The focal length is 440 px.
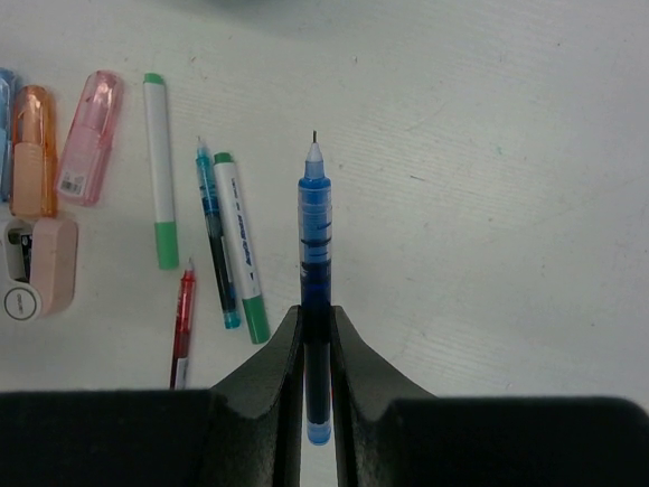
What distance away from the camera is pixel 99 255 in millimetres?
291

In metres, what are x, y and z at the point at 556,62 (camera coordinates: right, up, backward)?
(0.141, 0.110, -0.267)

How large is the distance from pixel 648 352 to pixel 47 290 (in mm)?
380

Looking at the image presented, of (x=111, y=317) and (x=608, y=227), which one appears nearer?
(x=608, y=227)

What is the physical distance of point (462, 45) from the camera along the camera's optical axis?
26.9 centimetres

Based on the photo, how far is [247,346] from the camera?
28.9 centimetres

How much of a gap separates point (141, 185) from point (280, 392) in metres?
0.243

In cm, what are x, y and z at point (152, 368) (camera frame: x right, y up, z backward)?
(-11.6, -8.5, -29.4)

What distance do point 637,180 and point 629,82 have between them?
0.195 feet

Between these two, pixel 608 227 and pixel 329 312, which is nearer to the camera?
pixel 329 312

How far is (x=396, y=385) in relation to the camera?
0.275ft

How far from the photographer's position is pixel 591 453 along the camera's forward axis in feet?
0.102

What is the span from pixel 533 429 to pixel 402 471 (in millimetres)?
17

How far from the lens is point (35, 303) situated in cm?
26.8

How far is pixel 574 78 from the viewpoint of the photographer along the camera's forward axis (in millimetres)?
267

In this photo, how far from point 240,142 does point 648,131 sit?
0.251 metres

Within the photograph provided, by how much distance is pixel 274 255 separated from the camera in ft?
0.933

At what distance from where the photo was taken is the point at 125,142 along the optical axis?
284 millimetres

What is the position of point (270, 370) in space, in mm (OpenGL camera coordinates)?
(-11, -27, -92)

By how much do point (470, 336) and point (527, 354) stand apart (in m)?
0.038

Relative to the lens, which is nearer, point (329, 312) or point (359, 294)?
point (329, 312)
